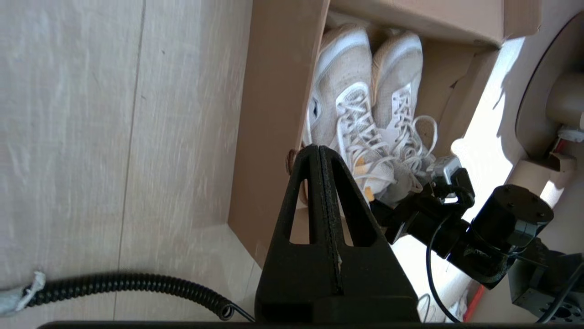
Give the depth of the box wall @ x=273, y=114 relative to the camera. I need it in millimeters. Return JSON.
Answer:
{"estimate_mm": 290}
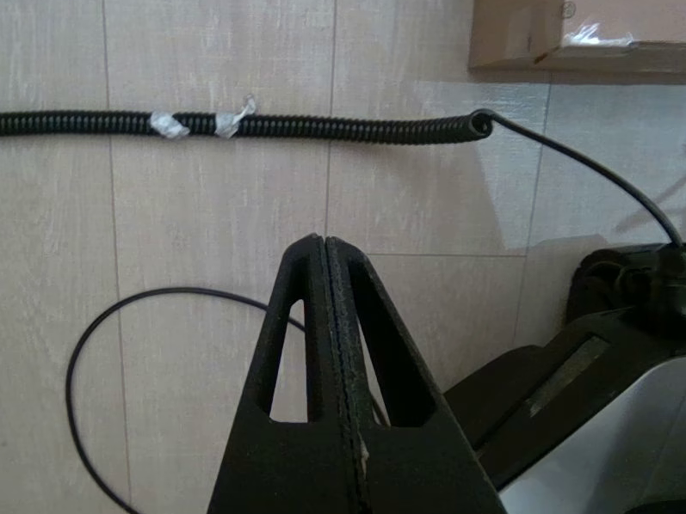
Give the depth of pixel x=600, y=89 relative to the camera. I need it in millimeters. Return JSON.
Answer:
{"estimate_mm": 530}
